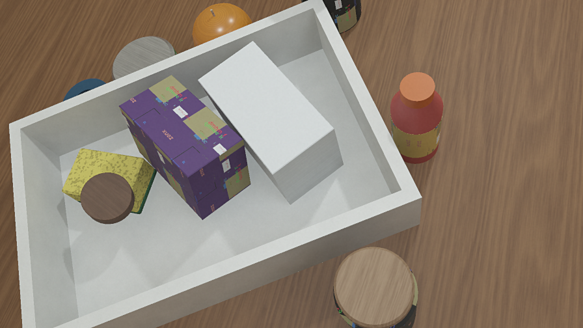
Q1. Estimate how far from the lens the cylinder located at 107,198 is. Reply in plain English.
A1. The image puts the cylinder located at 107,198 at a depth of 51.3 centimeters.

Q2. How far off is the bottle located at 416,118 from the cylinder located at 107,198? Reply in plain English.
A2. Straight-line distance, the cylinder located at 107,198 to the bottle located at 416,118: 31.7 centimeters.

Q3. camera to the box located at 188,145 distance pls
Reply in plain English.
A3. The distance from the camera to the box located at 188,145 is 48.3 centimeters.

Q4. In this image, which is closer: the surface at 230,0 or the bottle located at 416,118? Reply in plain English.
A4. Of the surface at 230,0 and the bottle located at 416,118, the shallower in depth is the bottle located at 416,118.

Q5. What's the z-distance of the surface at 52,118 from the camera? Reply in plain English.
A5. The z-distance from the camera to the surface at 52,118 is 56.4 centimeters.

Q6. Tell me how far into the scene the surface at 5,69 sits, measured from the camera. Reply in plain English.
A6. Relative to the camera, the surface at 5,69 sits at a depth of 71.5 centimeters.

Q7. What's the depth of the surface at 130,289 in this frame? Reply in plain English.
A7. The surface at 130,289 lies at roughly 53.1 centimeters from the camera.

